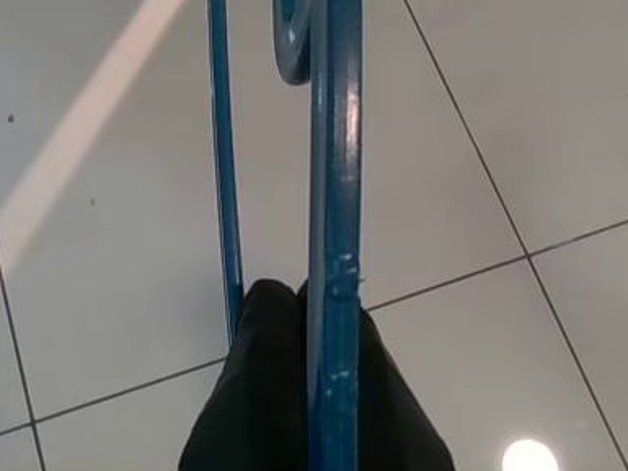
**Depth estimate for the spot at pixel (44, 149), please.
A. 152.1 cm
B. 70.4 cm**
B. 70.4 cm

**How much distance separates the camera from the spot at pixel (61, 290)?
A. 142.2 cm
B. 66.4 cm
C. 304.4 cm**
B. 66.4 cm

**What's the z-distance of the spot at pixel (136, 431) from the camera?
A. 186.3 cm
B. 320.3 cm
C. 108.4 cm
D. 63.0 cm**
D. 63.0 cm

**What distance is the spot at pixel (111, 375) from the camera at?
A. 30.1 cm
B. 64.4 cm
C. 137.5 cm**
B. 64.4 cm

